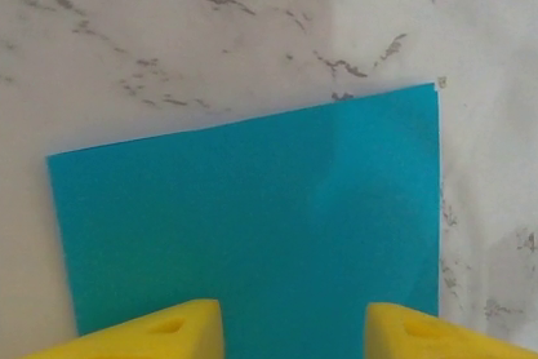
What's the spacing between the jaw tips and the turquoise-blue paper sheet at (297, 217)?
~2.3 centimeters.
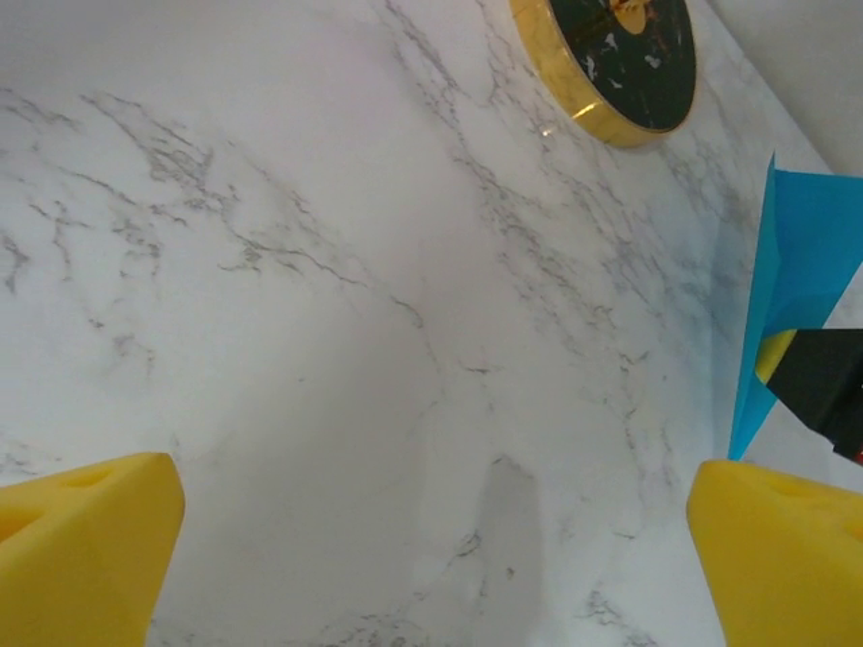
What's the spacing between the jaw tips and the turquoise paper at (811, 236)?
~31.2 centimeters.
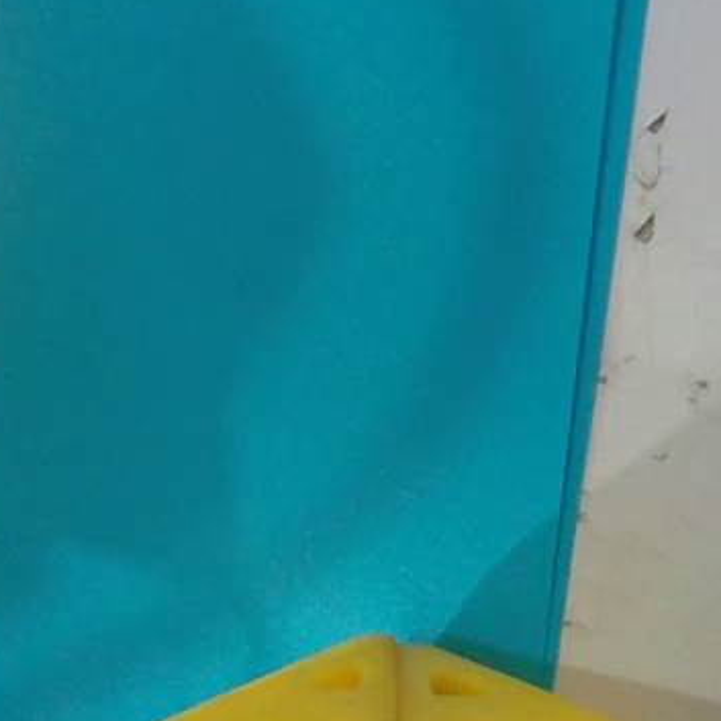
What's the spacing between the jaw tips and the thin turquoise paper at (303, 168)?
~6.2 centimeters.
